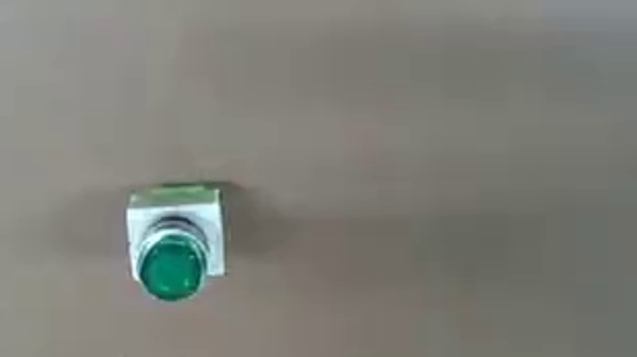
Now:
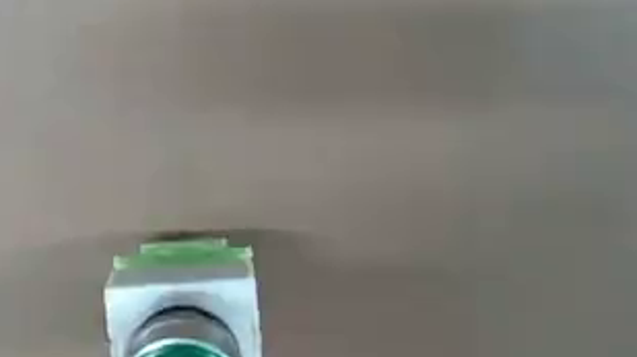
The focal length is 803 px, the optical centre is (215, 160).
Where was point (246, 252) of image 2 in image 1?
[215, 191]
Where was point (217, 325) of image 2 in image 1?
[194, 227]
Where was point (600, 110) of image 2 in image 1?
[448, 102]
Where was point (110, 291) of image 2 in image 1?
[130, 211]
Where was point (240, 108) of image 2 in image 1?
[212, 101]
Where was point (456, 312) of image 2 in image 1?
[358, 237]
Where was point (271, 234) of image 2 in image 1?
[233, 184]
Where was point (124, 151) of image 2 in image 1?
[137, 130]
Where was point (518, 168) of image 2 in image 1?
[395, 140]
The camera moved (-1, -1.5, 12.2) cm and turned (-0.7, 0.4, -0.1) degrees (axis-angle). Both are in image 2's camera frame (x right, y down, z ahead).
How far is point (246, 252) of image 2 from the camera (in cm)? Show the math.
In image 1: (215, 191)
Lens distortion: small
Without the rotation = (215, 191) rotated by (0.7, -0.4, 0.1) degrees = (209, 181)
Parallax in y = 181 − 252 = -71 px
Pixels from centre = 181 − 160 = 21 px
Depth = (focal length × move down − pixels from centre × move ahead) / parallax = (803 × (-1.5) − 21 × 12.2) / (-71) = (-1204.5 − 256.2) / (-71) = -1460.7 / (-71) = 20.6 cm
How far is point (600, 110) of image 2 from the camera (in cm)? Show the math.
In image 1: (448, 102)
Lens distortion: small
Without the rotation = (448, 102) rotated by (0.7, -0.4, 0.1) degrees = (442, 93)
Parallax in x = 442 − 600 = -158 px
Pixels from centre = 442 − 215 = 227 px
Depth = (focal length × move right − pixels from centre × move ahead) / parallax = (803 × (-1) − 227 × 12.2) / (-158) = (-803 − 2769.4) / (-158) = -3572.4 / (-158) = 22.6 cm
